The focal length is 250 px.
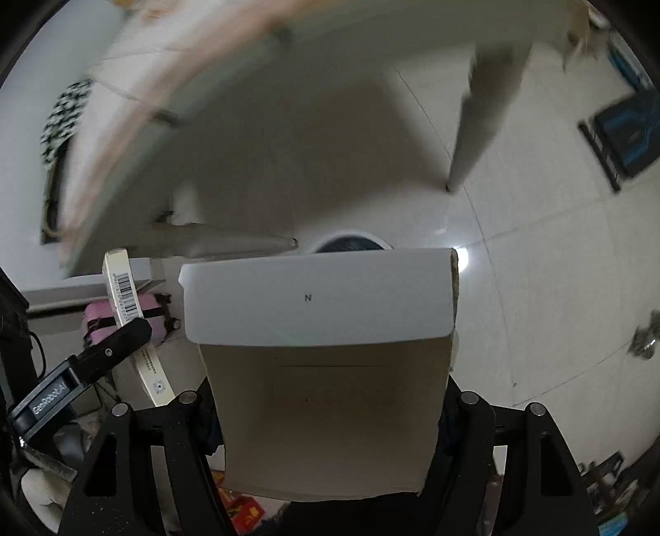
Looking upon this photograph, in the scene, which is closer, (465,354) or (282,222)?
(465,354)

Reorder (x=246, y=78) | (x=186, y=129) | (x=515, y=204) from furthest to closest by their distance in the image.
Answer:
(x=515, y=204)
(x=186, y=129)
(x=246, y=78)

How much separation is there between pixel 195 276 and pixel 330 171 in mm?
830

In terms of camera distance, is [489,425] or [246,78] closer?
[489,425]

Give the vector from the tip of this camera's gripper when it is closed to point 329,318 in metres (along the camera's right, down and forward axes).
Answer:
(-0.001, -0.028, -0.072)

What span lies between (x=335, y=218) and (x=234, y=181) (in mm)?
481

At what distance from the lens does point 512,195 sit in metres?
0.611

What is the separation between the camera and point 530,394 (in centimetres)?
61.4

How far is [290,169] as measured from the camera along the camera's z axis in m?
0.857

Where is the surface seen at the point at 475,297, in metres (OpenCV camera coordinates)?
(0.448, 0.053, 0.680)

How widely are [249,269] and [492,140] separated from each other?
0.446 metres

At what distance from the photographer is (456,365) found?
2.329 ft

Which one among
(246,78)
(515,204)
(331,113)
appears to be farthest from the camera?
(331,113)

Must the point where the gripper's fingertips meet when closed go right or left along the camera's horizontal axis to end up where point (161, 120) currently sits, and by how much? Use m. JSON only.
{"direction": "left", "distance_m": 0.112}

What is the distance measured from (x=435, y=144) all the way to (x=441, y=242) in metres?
0.321

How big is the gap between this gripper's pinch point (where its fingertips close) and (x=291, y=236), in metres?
0.775

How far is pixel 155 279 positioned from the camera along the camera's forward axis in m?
1.125

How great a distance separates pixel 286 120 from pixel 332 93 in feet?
0.694

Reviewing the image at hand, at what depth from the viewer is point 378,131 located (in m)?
0.736

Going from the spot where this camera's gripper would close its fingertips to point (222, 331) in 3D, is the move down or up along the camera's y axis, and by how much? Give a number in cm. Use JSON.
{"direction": "up", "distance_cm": 2.4}

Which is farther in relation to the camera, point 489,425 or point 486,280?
point 486,280

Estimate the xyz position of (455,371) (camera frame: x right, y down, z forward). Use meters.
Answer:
(0.411, 0.294, 0.711)

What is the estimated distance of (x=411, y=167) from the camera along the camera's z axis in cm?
71.4

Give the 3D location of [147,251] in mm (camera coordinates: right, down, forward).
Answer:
(-305, -49, 350)

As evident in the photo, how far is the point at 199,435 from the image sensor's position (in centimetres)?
6.3

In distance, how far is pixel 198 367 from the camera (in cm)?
110.7

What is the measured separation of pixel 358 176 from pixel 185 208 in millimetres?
846
